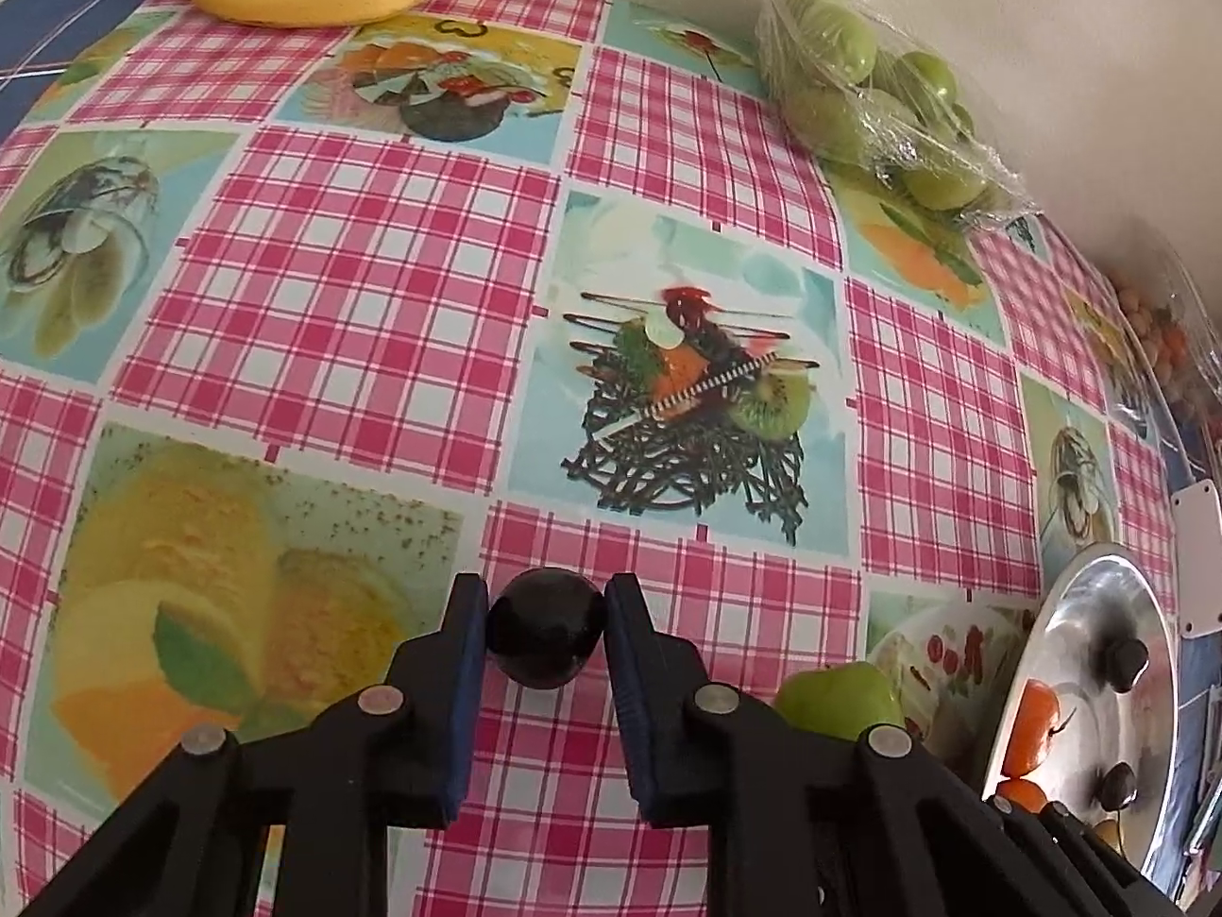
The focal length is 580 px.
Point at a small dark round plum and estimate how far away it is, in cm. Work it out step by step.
Location: (545, 641)
Opposite edges: (503, 588), (586, 661)
Size in the image = sqrt((586 - 503)^2 + (661 - 588)^2) = 111 px
Real size: about 2.3 cm
Depth = focal length * real size / size in the image = 580 * 2.3 / 111 = 12.0 cm
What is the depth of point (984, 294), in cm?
23.8
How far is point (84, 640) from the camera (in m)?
0.117
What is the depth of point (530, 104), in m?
0.216
